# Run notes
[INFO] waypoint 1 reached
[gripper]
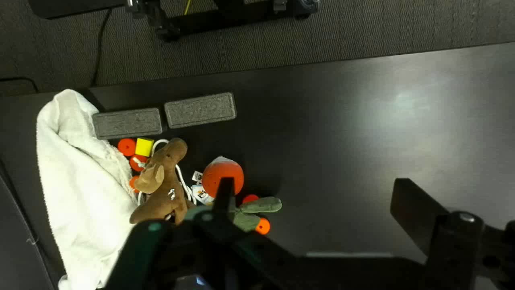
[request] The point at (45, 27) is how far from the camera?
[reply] The distance between the lens and the point at (45, 27) is 1.26 m.
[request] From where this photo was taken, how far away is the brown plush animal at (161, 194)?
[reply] The camera sees the brown plush animal at (161, 194) at a depth of 0.53 m.
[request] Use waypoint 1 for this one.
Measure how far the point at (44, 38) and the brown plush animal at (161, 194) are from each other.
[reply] The distance from the point at (44, 38) to the brown plush animal at (161, 194) is 1.19 m.
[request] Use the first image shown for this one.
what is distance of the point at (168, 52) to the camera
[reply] The camera is separated from the point at (168, 52) by 1.24 m.
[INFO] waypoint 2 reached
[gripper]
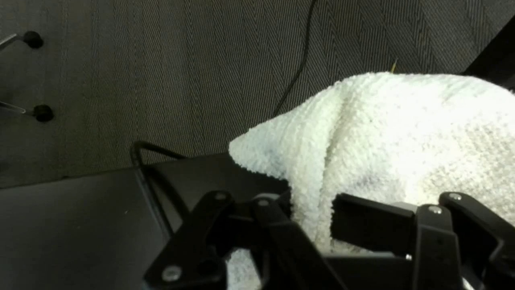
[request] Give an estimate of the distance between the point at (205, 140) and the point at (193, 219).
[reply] In the real scene, the point at (205, 140) and the point at (193, 219) are separated by 0.97 m, point to point.
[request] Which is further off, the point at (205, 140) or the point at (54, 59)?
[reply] Of the point at (205, 140) and the point at (54, 59), the one with the larger depth is the point at (54, 59).
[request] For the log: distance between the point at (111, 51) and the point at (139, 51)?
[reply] The 3D distance between the point at (111, 51) and the point at (139, 51) comes to 0.14 m.
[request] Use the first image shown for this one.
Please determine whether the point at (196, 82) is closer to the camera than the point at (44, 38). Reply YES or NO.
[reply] YES
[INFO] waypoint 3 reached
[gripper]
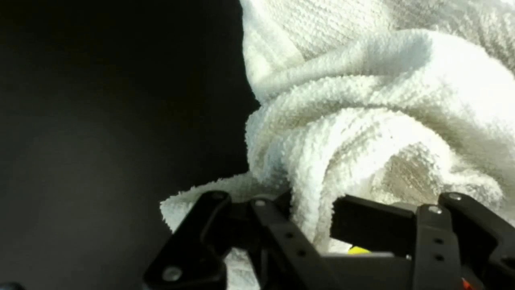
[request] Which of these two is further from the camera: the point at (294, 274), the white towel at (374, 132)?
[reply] Given the point at (294, 274) and the white towel at (374, 132), the farther one from the lens is the white towel at (374, 132).
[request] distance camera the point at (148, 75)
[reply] The distance from the camera to the point at (148, 75) is 0.21 m.
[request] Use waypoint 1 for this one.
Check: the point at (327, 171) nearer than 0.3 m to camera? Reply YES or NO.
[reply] NO
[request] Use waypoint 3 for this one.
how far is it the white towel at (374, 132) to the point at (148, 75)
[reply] Taking depth into account, the white towel at (374, 132) and the point at (148, 75) are 0.16 m apart.
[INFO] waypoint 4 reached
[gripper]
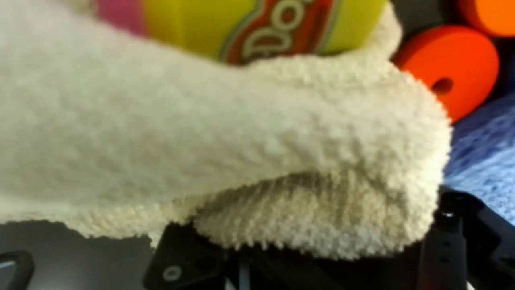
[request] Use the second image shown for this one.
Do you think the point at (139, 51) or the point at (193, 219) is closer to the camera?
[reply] Between the point at (139, 51) and the point at (193, 219), the one more in the foreground is the point at (193, 219).
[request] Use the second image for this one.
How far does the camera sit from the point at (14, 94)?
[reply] Relative to the camera, the point at (14, 94) sits at a depth of 1.36 m.
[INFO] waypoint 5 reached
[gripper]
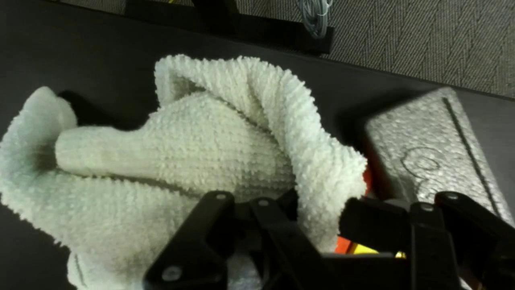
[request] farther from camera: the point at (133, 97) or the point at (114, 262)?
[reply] Of the point at (133, 97) and the point at (114, 262), the more distant from the viewpoint is the point at (133, 97).
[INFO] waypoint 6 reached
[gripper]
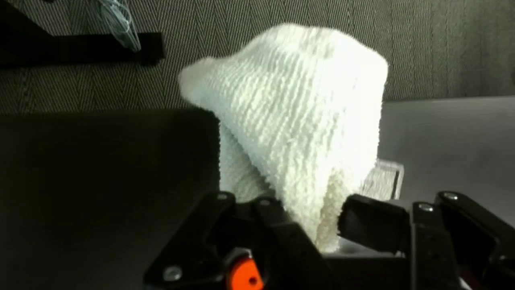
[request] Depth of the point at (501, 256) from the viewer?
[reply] Relative to the camera, the point at (501, 256) sits at a depth of 0.09 m.
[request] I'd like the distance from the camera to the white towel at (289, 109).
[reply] As far as I can tell, the white towel at (289, 109) is 0.14 m from the camera.
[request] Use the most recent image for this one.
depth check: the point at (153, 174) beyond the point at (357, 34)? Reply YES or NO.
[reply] NO
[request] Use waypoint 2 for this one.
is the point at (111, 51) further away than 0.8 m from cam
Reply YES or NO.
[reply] YES
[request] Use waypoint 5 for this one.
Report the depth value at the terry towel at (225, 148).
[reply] From the lens, the terry towel at (225, 148) is about 0.15 m away.
